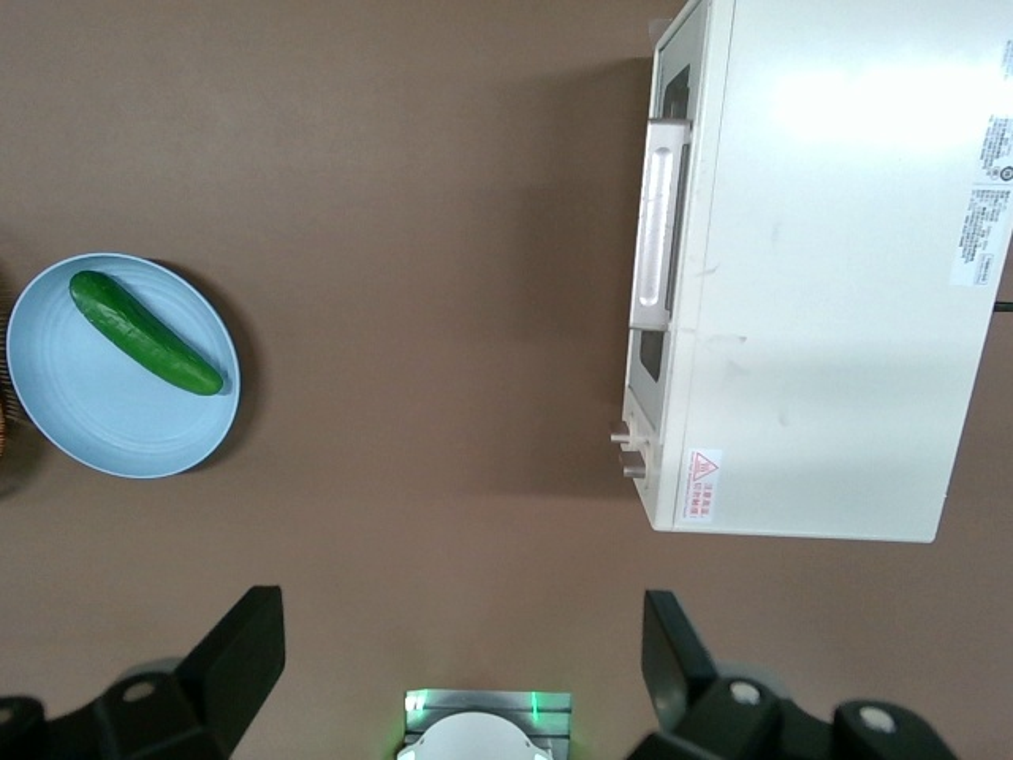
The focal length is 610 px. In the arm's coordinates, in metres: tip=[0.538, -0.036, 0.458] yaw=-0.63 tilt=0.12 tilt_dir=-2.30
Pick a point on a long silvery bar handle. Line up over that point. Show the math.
Long silvery bar handle: at (667, 151)
Where the gripper would land: (510, 322)
Offset right in the image ≈ 0.106 m
Offset up in the image ≈ 0.134 m
Image right, in the arm's axes = (cos(yaw), sin(yaw)) = (cos(-0.63), sin(-0.63)) = (0.808, -0.589)
Image up, in the arm's axes = (-sin(yaw), cos(yaw)) = (0.589, 0.808)
Move = offset right × image right + offset up × image up = 0.106 × (0.808, -0.589) + 0.134 × (0.589, 0.808) = (0.165, 0.046) m
New position = tip + move = (0.538, -0.036) + (0.165, 0.046) = (0.703, 0.010) m
Distance to move = √(0.165² + 0.046²) = 0.171 m
Lined up before the move (within 0.02 m)? 0.171 ≥ 0.02, so no
